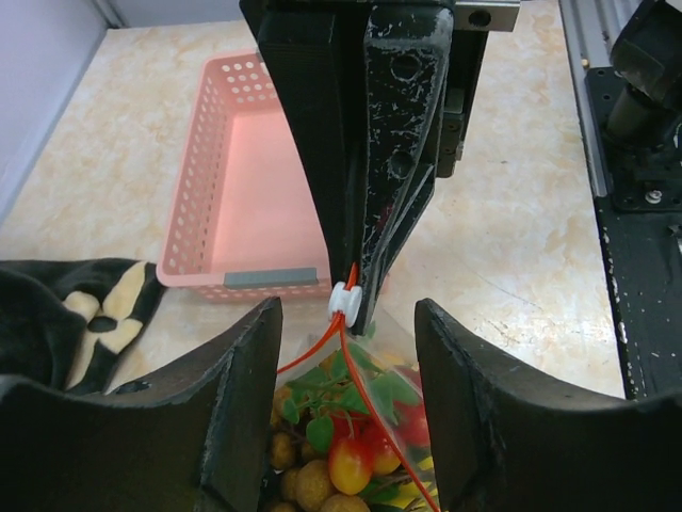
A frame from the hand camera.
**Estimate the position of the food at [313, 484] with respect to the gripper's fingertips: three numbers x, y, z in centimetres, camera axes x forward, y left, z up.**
[7.1, 1.8, -10.3]

